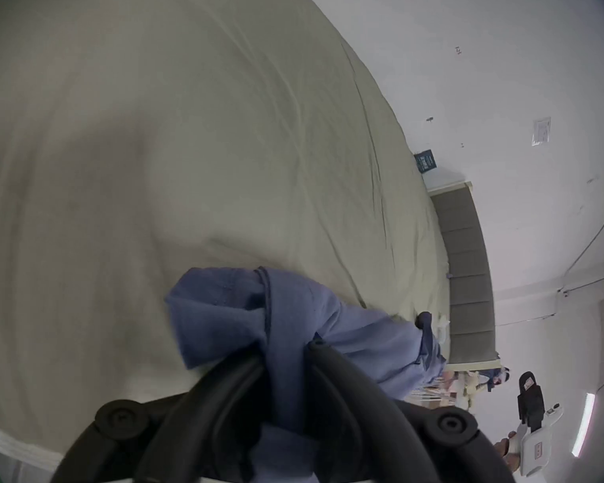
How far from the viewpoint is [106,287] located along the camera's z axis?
2.91 inches

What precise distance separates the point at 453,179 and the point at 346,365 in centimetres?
174.2

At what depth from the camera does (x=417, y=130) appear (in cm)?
109.0

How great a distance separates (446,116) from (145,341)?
142.8 centimetres

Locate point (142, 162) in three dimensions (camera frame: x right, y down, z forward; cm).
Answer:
(-8.2, -4.1, 9.1)

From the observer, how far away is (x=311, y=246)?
0.20 m

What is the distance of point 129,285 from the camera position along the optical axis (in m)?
0.08

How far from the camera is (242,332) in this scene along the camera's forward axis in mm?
84

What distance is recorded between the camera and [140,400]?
7.3cm

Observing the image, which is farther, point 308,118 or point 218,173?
point 308,118

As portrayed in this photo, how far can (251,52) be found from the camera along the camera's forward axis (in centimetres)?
16.0

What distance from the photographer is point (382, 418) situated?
0.156 ft

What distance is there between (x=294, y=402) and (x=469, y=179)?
180.3 cm

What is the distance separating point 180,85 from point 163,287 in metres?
0.12

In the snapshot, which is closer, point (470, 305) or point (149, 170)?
point (149, 170)

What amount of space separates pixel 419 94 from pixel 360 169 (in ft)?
3.25

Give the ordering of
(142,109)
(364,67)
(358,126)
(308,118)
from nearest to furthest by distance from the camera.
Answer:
(142,109) → (308,118) → (358,126) → (364,67)

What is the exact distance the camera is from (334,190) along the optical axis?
24.6 cm

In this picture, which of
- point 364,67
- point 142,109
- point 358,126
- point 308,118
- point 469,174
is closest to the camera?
point 142,109

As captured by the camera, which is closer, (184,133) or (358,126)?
(184,133)

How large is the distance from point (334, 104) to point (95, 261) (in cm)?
33.4

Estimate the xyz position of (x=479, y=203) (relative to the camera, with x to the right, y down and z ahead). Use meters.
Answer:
(1.487, -0.307, 1.491)

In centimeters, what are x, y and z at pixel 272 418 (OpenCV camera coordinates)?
(-1.1, 7.3, 7.3)
